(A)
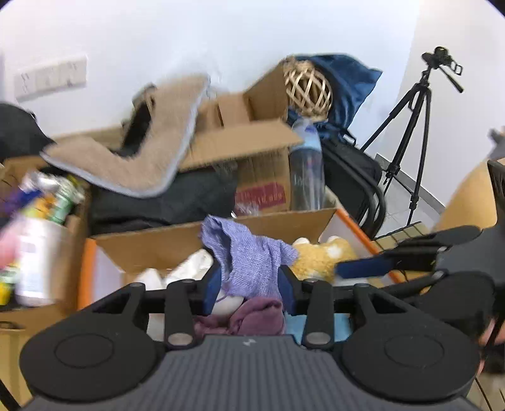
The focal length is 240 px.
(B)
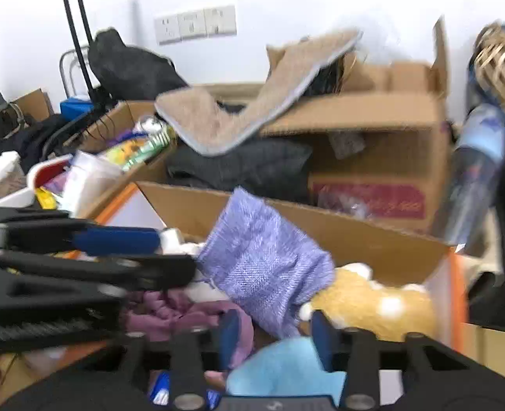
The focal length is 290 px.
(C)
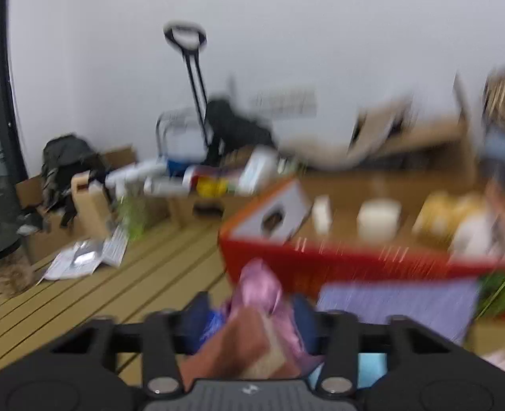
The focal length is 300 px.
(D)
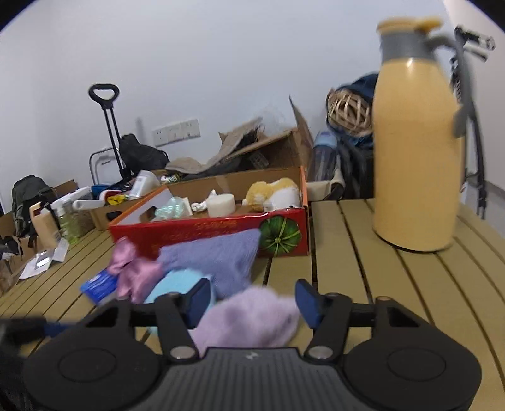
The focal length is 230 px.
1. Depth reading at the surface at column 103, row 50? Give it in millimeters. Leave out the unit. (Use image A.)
440
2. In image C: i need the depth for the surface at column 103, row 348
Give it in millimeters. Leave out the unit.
67
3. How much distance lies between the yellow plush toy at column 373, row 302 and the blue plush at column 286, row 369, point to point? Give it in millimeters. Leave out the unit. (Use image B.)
76
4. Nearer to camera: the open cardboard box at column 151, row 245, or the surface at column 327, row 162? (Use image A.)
open cardboard box at column 151, row 245
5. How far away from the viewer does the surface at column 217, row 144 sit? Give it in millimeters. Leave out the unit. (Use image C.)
928
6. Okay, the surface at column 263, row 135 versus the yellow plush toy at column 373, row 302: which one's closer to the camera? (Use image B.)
yellow plush toy at column 373, row 302
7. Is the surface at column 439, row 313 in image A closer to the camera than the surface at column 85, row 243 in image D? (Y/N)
Y
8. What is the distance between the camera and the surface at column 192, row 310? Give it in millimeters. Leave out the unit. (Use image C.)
107
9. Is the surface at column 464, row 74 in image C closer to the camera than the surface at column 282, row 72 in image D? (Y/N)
Y
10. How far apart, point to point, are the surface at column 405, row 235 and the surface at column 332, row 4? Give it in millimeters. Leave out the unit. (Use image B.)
592
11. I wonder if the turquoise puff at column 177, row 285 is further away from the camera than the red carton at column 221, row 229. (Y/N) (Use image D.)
N
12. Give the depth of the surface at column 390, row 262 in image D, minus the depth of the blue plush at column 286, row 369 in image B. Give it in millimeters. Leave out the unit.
93
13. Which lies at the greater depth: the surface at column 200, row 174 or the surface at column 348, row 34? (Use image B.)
surface at column 348, row 34
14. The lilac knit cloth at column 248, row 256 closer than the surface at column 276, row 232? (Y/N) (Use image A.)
Y
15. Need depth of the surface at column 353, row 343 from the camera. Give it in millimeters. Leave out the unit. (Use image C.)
71
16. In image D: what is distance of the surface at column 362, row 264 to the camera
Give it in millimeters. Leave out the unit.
267
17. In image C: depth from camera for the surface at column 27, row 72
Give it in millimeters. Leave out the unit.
1308
